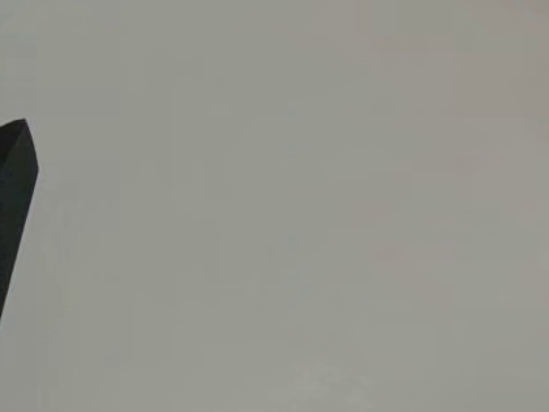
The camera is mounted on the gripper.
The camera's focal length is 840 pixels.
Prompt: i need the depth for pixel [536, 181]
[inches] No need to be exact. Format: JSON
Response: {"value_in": 15}

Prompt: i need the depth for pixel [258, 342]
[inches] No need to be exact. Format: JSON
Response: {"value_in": 15}

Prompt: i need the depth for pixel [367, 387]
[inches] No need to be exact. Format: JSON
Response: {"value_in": 14}

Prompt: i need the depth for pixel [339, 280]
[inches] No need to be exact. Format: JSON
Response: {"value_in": 15}

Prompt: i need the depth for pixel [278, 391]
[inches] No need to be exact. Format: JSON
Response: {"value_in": 14}

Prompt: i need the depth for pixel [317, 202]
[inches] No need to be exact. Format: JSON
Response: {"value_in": 15}

